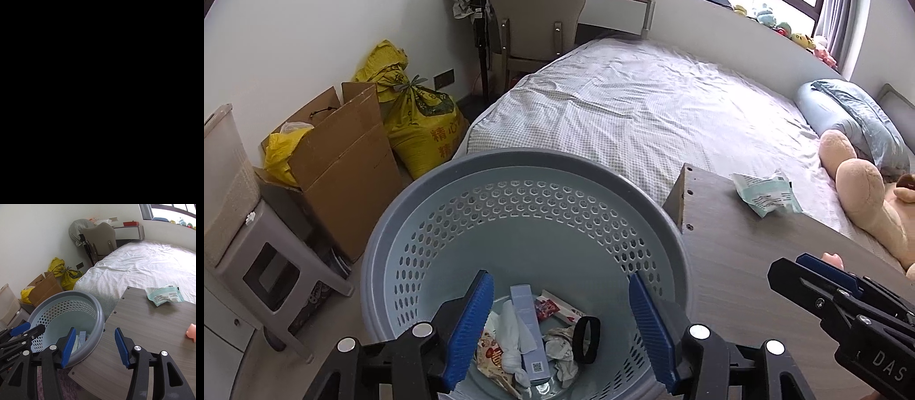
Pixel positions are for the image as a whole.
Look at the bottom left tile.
d(the spot at pixel (161, 341), the wood-grain table @ (164, 333)) = 0.8 in
the spot at pixel (76, 304) depth estimate = 14.2 in
estimated 3D distance, the spot at pixel (129, 349) to the crumpled teal-and-white packet @ (164, 295) = 8.2 in
the crumpled teal-and-white packet @ (164, 295) depth value = 8.2 in
